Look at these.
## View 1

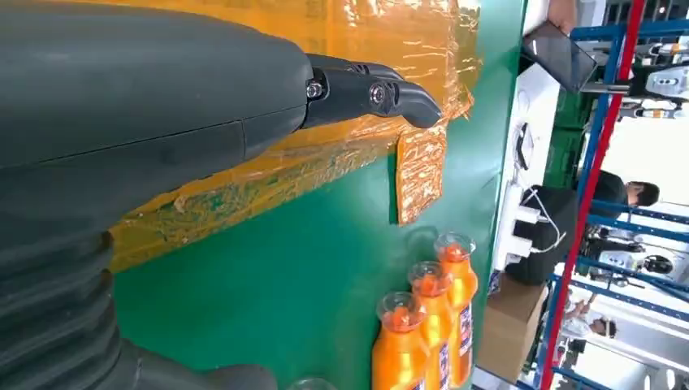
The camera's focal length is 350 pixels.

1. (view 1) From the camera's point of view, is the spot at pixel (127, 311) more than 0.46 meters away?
no
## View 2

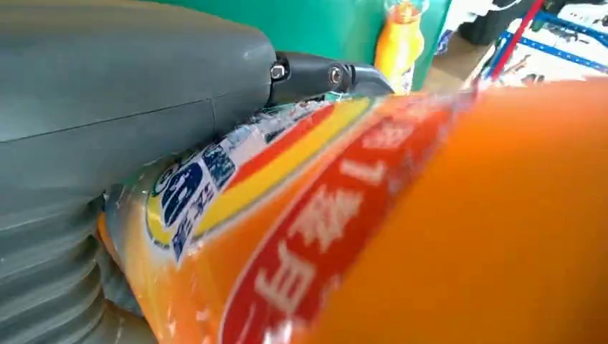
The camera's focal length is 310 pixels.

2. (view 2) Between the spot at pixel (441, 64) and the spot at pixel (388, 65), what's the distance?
It's about 0.473 meters.
